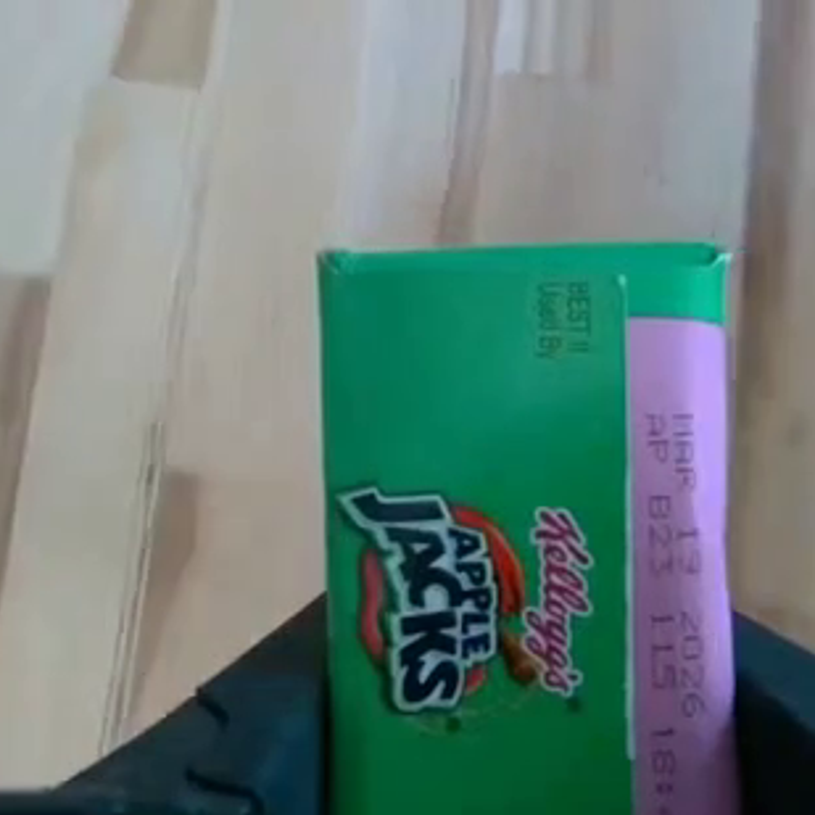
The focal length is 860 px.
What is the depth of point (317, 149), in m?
0.28
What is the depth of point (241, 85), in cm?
28.2
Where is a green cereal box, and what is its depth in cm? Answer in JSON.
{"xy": [534, 742], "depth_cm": 7.4}
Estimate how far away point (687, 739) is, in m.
0.07
